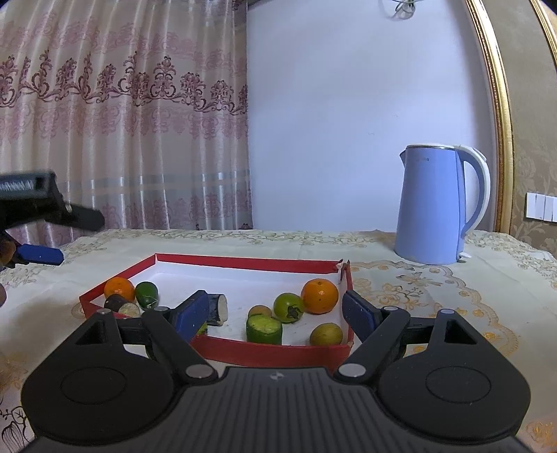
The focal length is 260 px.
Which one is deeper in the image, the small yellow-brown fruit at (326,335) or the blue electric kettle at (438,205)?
The blue electric kettle.
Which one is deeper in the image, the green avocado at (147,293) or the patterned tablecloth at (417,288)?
The patterned tablecloth.
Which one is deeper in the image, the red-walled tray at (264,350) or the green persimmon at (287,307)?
The green persimmon.
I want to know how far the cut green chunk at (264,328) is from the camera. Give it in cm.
22.2 cm.
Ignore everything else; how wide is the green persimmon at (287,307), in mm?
34 mm.
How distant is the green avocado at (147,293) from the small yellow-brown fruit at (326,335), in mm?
223 mm.
